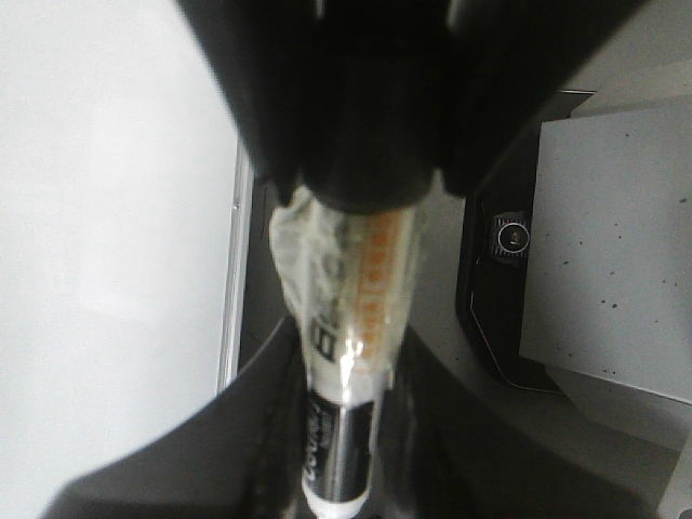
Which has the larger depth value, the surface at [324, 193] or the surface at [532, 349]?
The surface at [532, 349]
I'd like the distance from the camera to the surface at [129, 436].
Roughly 34.9 cm
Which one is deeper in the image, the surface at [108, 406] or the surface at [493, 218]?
The surface at [493, 218]
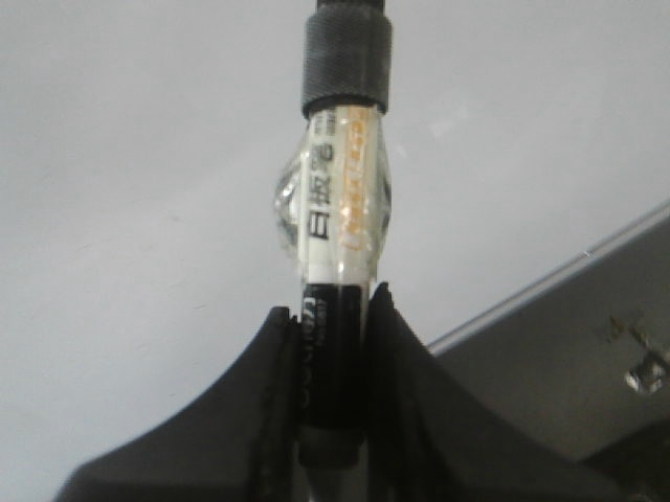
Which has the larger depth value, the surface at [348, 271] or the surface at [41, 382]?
The surface at [41, 382]
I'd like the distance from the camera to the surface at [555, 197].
Roughly 37.2 cm
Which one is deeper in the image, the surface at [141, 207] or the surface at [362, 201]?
The surface at [141, 207]
